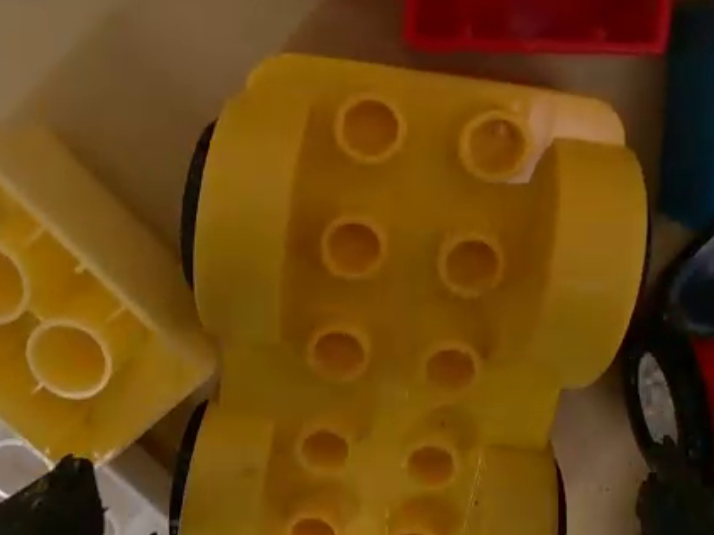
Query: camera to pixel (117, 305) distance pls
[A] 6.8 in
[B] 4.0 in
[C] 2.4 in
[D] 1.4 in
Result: [B] 4.0 in
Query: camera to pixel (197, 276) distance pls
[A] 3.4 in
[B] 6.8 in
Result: [A] 3.4 in
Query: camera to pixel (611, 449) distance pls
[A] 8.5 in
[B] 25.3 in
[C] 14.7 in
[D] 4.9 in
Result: [D] 4.9 in
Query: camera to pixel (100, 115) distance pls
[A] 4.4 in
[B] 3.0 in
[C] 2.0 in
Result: [A] 4.4 in
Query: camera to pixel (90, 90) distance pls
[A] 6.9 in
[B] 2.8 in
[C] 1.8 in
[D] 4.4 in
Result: [D] 4.4 in
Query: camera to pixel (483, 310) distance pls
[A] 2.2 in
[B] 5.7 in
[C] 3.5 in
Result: [C] 3.5 in
